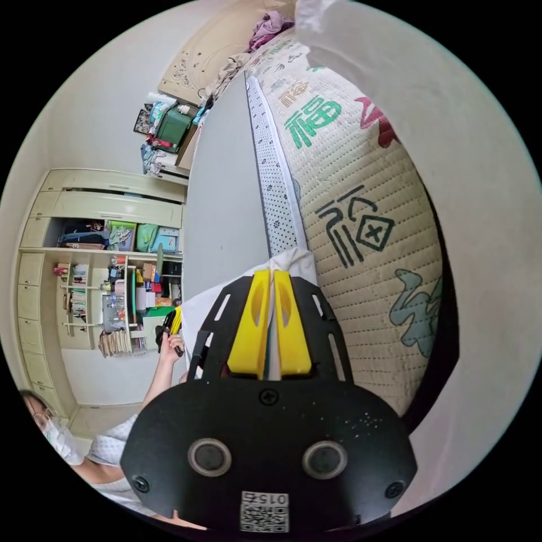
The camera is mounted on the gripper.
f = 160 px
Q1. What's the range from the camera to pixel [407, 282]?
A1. roughly 11.3 cm

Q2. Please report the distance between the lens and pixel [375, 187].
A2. roughly 13.0 cm

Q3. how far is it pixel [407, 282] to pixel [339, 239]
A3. roughly 8.6 cm

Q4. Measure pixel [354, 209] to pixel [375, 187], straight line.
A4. roughly 3.5 cm

